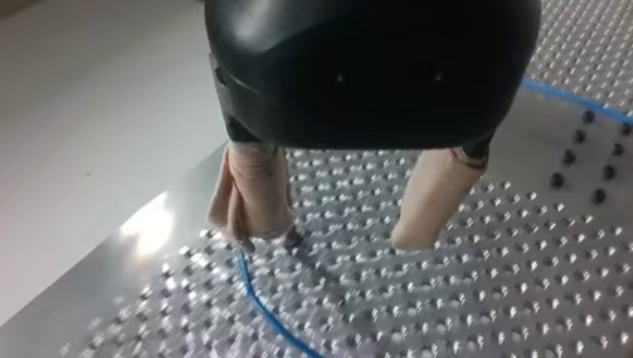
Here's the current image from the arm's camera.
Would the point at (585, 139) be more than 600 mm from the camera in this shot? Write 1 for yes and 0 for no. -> 0
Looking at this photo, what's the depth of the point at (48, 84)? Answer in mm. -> 477
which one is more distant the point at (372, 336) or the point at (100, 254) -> point at (100, 254)
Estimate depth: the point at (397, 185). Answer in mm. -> 358
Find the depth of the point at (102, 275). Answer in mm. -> 314
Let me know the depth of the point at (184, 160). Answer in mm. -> 390
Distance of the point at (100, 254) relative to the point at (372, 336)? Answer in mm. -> 200
